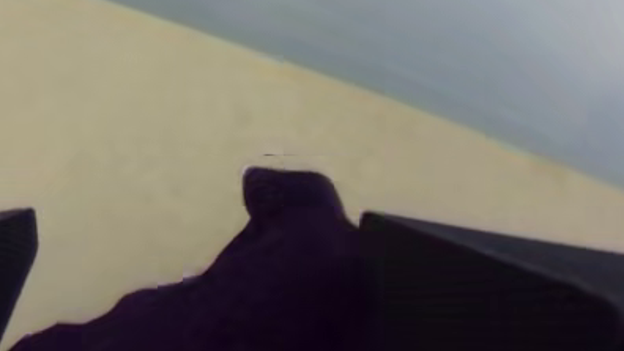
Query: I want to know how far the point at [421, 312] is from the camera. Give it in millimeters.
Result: Depth: 92 mm.
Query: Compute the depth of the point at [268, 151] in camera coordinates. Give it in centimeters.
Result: I'd estimate 34.3 cm.
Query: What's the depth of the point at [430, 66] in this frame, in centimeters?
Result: 55.3 cm, roughly.
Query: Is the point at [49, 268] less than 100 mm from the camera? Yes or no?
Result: no
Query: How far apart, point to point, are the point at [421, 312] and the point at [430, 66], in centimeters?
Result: 49.2 cm or so.
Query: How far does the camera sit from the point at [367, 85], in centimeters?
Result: 57.3 cm.
